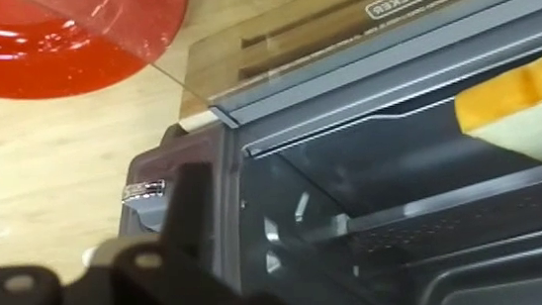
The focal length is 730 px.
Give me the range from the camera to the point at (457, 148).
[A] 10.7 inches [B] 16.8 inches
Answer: B
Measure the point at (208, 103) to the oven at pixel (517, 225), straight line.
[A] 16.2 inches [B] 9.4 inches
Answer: B
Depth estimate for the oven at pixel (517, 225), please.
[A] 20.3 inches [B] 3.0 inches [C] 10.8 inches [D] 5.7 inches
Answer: A
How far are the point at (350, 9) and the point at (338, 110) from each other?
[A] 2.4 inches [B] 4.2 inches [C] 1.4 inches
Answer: A
